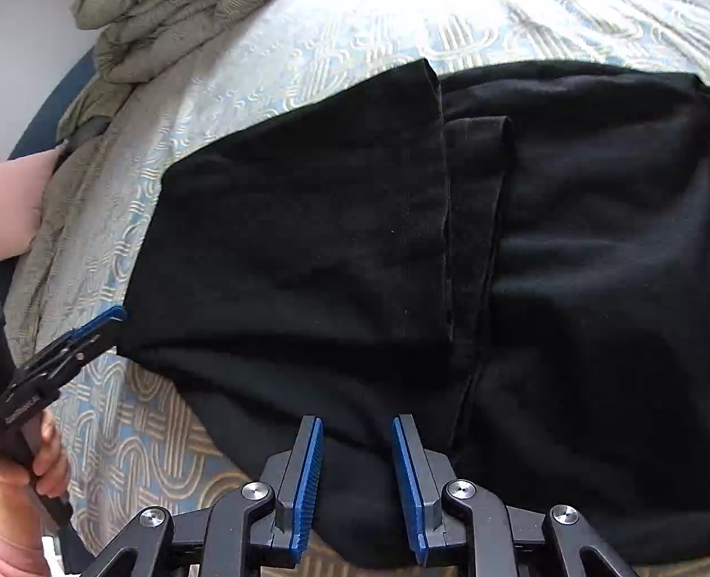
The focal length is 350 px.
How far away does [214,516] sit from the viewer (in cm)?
6.2

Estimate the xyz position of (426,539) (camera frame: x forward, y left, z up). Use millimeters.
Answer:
(61, -16, -55)

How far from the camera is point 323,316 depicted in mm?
158

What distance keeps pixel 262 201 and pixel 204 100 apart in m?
0.319

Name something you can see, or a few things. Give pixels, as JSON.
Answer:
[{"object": "crumpled duvet", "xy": [177, 4]}]

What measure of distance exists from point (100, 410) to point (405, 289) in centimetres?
29.1

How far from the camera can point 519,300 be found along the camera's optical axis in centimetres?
11.9

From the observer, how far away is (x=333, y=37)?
29.9cm

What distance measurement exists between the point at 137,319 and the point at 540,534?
26.5 cm

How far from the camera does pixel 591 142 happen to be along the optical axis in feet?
0.423

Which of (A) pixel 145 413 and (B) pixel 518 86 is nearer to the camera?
(B) pixel 518 86

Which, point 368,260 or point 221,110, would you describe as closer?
point 368,260

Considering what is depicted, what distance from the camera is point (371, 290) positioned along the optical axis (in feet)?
0.493

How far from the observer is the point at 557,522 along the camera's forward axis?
57mm

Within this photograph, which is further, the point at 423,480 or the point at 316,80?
the point at 316,80

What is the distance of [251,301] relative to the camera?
7.13 inches

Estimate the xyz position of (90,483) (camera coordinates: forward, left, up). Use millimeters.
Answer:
(213, 249, -168)

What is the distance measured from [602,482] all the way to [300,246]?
174 millimetres
